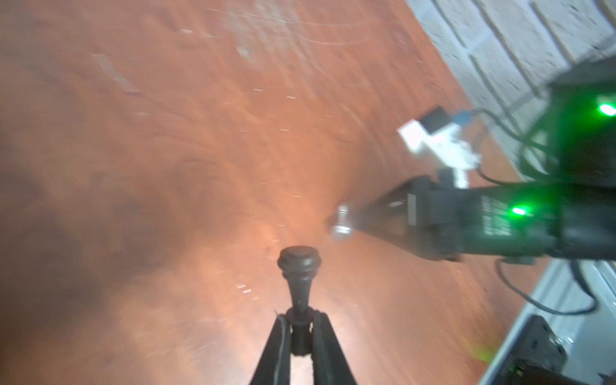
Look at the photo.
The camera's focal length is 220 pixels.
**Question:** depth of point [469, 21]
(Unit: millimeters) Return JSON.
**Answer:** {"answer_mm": 423}

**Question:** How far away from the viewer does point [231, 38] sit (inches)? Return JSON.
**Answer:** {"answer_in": 11.1}

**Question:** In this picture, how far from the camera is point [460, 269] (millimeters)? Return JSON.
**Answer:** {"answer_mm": 302}

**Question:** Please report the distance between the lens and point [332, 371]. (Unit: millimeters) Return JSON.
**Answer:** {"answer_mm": 60}

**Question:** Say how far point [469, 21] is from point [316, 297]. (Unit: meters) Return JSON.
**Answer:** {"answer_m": 0.559}

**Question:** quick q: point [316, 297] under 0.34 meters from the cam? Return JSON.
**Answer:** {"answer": true}

